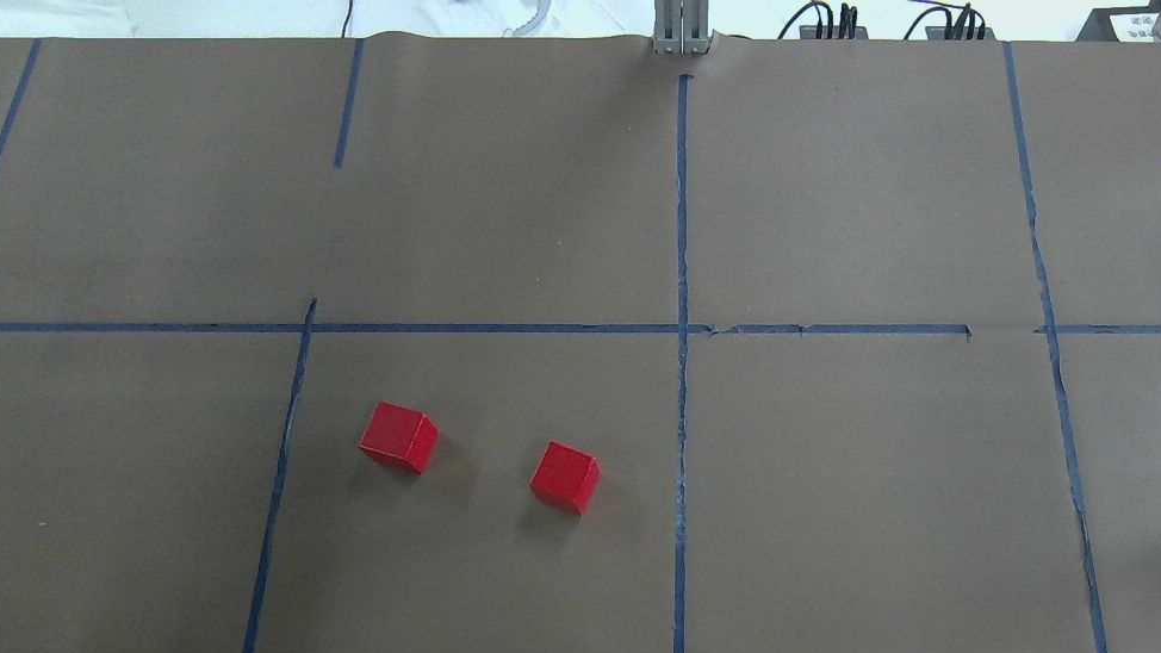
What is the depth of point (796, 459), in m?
0.852
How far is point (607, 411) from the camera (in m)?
0.861
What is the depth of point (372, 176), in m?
0.964
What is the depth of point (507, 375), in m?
0.879
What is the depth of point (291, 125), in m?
0.986
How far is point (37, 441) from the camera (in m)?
0.853
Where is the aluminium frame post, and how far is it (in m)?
(680, 26), 0.992 m
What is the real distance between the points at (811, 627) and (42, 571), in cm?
73.5
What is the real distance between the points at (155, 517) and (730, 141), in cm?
73.1
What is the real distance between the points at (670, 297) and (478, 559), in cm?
34.1
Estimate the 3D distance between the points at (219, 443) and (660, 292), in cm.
48.0
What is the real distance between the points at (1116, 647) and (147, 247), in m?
1.099
